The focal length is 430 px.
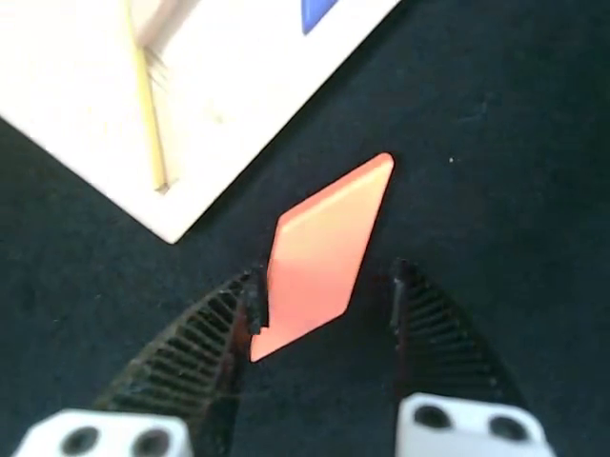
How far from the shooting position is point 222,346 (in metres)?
0.10

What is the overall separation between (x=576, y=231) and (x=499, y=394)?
78mm

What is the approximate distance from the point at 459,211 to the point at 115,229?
0.10 meters

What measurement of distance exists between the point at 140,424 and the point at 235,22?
0.09 metres

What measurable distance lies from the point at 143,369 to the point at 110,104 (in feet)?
0.22

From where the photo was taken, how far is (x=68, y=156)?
4.45 inches

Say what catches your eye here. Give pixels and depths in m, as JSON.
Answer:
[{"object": "orange parallelogram", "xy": [324, 249], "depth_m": 0.124}]

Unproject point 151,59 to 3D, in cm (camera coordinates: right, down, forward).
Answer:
(-3.7, -4.1, 10.8)

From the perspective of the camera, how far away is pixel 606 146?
12.4cm

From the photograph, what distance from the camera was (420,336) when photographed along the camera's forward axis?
9.6 cm

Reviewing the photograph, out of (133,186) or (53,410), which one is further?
(53,410)

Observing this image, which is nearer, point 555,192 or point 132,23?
point 132,23

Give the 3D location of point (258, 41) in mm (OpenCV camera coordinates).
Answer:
(-10, -45, 108)

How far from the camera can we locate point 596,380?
15.6 centimetres

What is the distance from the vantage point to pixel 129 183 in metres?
0.12

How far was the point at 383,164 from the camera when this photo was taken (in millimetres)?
119

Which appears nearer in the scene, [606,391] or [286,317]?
[286,317]

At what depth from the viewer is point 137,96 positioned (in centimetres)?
11.0
